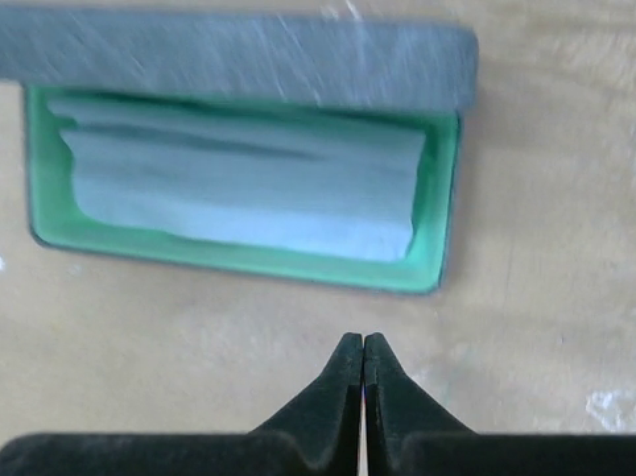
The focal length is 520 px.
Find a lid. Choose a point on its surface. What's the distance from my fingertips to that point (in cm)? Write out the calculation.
Where the fingertips would meet: at (363, 344), depth ≈ 15.0 cm
Lid: at (380, 65), depth ≈ 10.5 cm
Ahead = object depth − fingertip depth = 10.5 − 15.0 = -4.5 cm
Right of the fingertips ≈ 0.4 cm
Down from the fingertips ≈ -6.1 cm
Straight-line distance = √(ahead² + right² + down²) = √((-4.5)² + 0.4² + (-6.1)²) = 7.6 cm
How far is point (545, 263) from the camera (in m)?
0.19
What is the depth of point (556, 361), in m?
0.20
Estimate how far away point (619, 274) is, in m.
0.19
